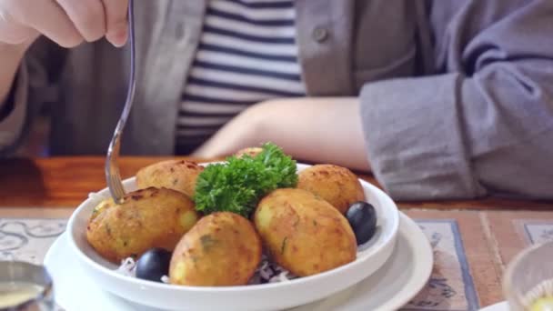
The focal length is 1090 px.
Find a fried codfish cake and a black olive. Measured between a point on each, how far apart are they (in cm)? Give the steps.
Fried codfish cake: at (140, 223), depth ≈ 66.9 cm
Black olive: at (362, 221), depth ≈ 69.1 cm
Offset across the image ≈ 13.8 cm
Depth offset = 69.1 − 66.9 = 2.2 cm
Total distance = √(offset across the image² + depth offset²) = √(13.8² + 2.2²) = 14.0 cm
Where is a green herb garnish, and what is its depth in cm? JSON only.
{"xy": [244, 181], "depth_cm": 69.0}
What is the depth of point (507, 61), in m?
0.950
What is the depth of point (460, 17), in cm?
99.5
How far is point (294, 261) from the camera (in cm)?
64.0
